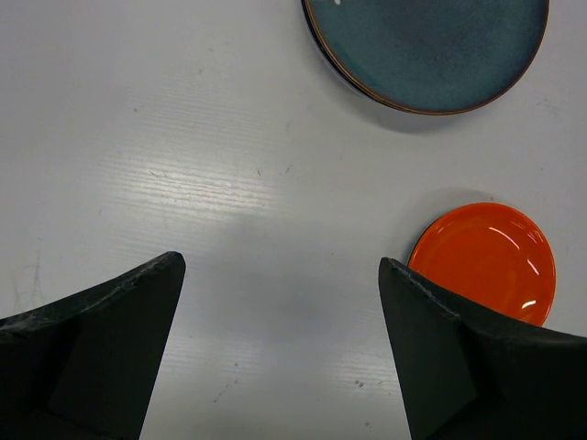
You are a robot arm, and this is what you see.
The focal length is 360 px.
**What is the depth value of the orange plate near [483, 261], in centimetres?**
34.9 cm.

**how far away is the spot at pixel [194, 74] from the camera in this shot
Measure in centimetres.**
31.2 cm.

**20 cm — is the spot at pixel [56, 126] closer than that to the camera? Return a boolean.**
False

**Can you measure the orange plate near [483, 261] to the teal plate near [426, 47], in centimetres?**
20.7 cm.

